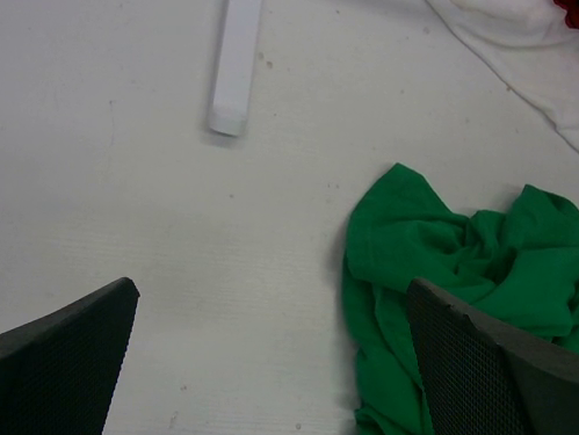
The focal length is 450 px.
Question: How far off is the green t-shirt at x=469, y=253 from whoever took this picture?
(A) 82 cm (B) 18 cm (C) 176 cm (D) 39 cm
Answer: D

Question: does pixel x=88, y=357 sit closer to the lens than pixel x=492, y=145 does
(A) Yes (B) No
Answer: A

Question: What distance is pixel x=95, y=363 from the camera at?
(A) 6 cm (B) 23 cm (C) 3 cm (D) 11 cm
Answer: D

